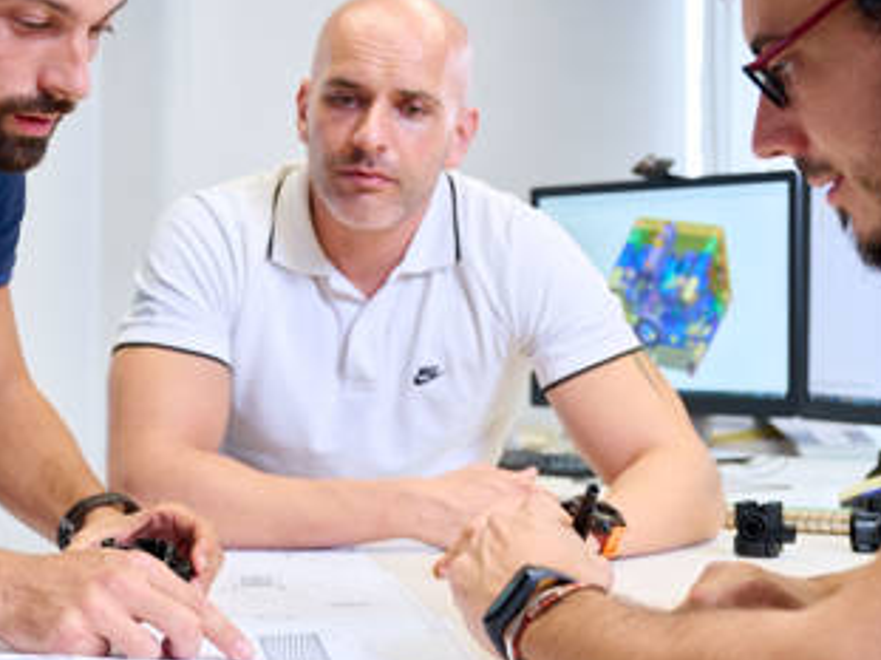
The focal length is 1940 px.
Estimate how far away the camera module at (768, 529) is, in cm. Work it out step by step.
Opposite edges: (733, 529), (796, 529)
Physical size ≈ 5.4 cm
Apparent size = 796 − 733 = 63 px
Depth = focal length × physical size / apparent size = 1940 × 5.4 / 63 = 166.3 cm
